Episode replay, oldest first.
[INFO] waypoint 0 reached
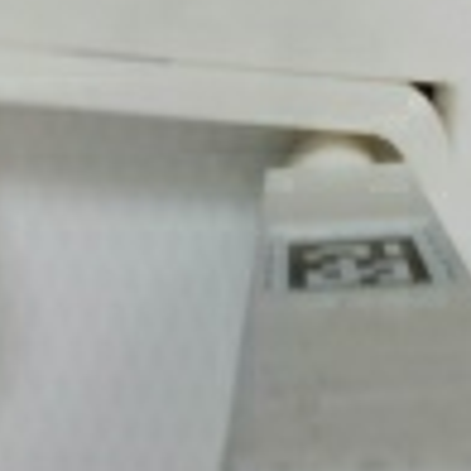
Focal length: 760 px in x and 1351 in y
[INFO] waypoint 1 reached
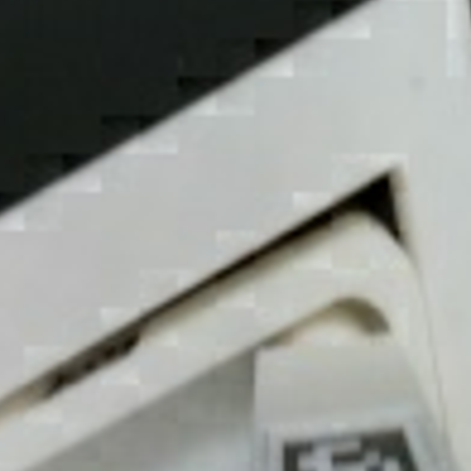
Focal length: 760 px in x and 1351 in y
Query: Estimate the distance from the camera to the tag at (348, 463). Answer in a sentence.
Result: By my estimate, the tag at (348, 463) is 11.6 centimeters from the camera.
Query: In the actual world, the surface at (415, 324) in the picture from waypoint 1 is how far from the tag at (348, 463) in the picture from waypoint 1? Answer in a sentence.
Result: Measured point to point, the surface at (415, 324) in the picture from waypoint 1 and the tag at (348, 463) in the picture from waypoint 1 are 5.2 centimeters apart.
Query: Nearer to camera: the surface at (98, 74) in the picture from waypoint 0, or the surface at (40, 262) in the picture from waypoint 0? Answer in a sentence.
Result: Looking at the surface at (98, 74) in the picture from waypoint 0 and the surface at (40, 262) in the picture from waypoint 0, the camera sits closer to the surface at (98, 74) in the picture from waypoint 0.
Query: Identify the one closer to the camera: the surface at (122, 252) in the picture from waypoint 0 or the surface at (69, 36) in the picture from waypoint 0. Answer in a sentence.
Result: Of the surface at (122, 252) in the picture from waypoint 0 and the surface at (69, 36) in the picture from waypoint 0, nearest the camera position is the surface at (69, 36) in the picture from waypoint 0.
